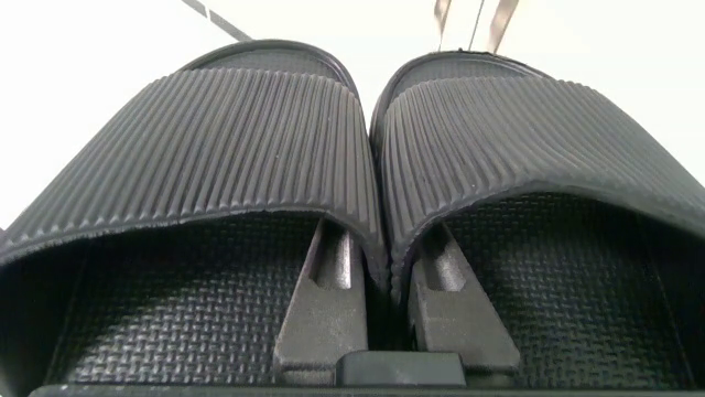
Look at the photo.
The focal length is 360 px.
<question>depth check: the point at <266, 55> vs the point at <545, 237>, which is farther</question>
<answer>The point at <266, 55>.</answer>
<question>what depth is the point at <561, 224> at</question>
<answer>11 cm.</answer>
<question>What is the distance between the camera and the point at <611, 233>?</question>
<answer>10 cm.</answer>
